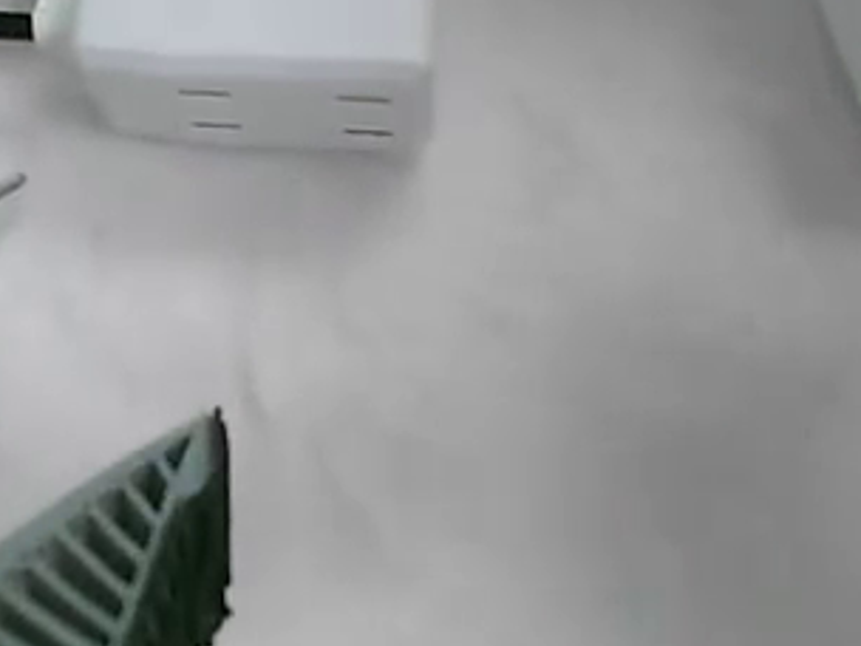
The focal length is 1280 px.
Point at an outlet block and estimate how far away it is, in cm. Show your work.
Position in the image: (250, 46)
Endpoints: (63, 37), (428, 51)
Size in the image = √((428 − 63)² + (51 − 37)²) = 365 px
Physical size ≈ 4.6 cm
Distance = focal length × physical size / size in the image = 1280 × 4.6 / 365 = 16.1 cm
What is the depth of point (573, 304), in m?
0.175
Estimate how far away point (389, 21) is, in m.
0.156
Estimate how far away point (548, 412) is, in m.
0.174
